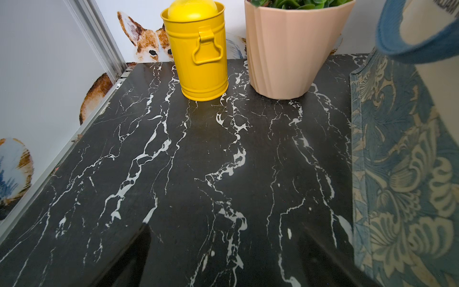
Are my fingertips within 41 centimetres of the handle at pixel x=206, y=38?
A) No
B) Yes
B
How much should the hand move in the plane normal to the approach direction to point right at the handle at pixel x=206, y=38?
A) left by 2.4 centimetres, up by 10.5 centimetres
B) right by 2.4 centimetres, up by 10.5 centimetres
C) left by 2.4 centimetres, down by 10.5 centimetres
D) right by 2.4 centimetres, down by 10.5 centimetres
A
